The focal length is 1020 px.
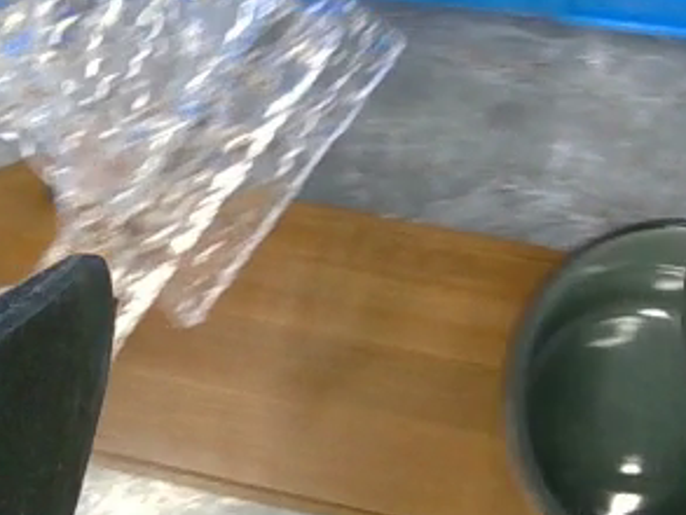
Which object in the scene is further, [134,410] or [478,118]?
[478,118]

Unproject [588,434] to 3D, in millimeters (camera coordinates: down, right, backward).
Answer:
(56, 80, -329)

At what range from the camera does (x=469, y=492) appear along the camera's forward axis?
33.2 centimetres

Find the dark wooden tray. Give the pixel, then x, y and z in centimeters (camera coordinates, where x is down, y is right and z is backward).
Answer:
(357,349), at (3.0, 0.5, -34.4)

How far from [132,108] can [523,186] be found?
0.597 ft

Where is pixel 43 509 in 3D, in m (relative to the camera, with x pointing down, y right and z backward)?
(0.030, -0.035, -0.126)

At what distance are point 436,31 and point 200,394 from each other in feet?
0.539

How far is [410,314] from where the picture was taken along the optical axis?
34.4 cm

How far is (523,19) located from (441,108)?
4.9 cm

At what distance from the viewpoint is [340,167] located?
0.385m

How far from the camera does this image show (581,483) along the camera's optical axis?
0.323 metres

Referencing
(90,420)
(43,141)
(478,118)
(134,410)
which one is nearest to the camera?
(90,420)

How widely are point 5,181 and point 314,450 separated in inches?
5.76

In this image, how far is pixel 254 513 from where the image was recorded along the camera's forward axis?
0.363m

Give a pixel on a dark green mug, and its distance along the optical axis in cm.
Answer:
(623, 403), 33.0 cm

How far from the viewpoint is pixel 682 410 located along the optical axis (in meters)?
0.326

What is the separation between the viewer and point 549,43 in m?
0.386

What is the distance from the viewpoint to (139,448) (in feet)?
1.134

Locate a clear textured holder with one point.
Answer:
(125,76)
